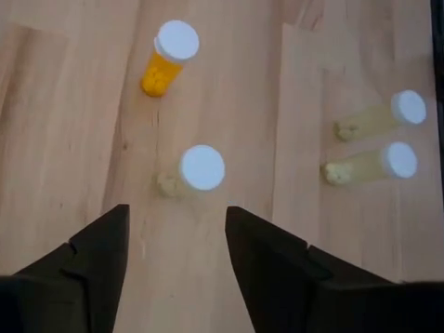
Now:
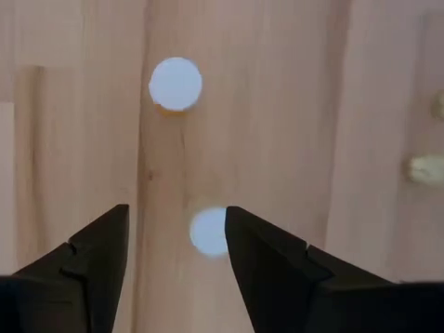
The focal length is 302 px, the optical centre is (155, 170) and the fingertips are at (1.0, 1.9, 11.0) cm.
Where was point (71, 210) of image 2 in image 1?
[37, 167]
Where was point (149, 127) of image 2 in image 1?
[128, 103]
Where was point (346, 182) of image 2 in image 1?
[284, 176]
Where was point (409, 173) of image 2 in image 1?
[326, 174]
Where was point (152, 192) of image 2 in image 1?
[125, 160]
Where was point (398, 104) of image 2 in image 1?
[314, 122]
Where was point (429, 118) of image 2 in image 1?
[333, 136]
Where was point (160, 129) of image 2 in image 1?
[137, 107]
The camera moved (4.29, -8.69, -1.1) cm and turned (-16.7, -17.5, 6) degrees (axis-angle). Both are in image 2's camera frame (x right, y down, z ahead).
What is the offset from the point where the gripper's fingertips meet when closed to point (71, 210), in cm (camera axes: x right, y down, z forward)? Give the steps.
Same point in image 1: (37, 167)
Lens distortion: small
Corrected for the turn = (37, 167) rotated by (16.7, 17.5, -6) degrees = (128, 87)
Parallax in y = 87 - 210 = -123 px
Pixels from centre = 87 - 170 = -83 px
Depth = (focal length × move down - pixels from centre × move ahead) / parallax = (302 × (-8.69) - (-83) × (-1.1)) / (-123) = (-2624.38 - 91.3) / (-123) = -2715.68 / (-123) = 22.1 cm
Right of the camera = (x - centre x) × depth / focal length = (71 - 155) × 22.1 / 302 = -6.1 cm
Down from the camera = (y - centre y) × depth / focal length = (210 - 170) × 22.1 / 302 = 2.9 cm
From the fingertips = (right, down, depth) - fingertips = (-6.1, 2.9, 22.1) - (1.0, 1.9, 11.0) = (-7.1, 1.0, 11.1) cm
Between the fingers? no
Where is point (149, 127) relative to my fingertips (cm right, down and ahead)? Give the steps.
Same point in image 1: (128, 103)
Lens distortion: small
Corrected for the turn = (128, 103) rotated by (16.7, 17.5, -6) degrees = (211, -3)
Parallax in y = -3 - 127 = -130 px
Pixels from centre = -3 - 170 = -173 px
Depth = (focal length × move down - pixels from centre × move ahead) / parallax = (302 × (-8.69) - (-173) × (-1.1)) / (-130) = (-2624.38 - 190.3) / (-130) = -2814.68 / (-130) = 21.7 cm
Right of the camera = (x - centre x) × depth / focal length = (149 - 155) × 21.7 / 302 = -0.4 cm
Down from the camera = (y - centre y) × depth / focal length = (127 - 170) × 21.7 / 302 = -3.1 cm
From the fingertips = (right, down, depth) - fingertips = (-0.4, -3.1, 21.7) - (1.0, 1.9, 11.0) = (-1.4, -5.0, 10.7) cm
Between the fingers? no
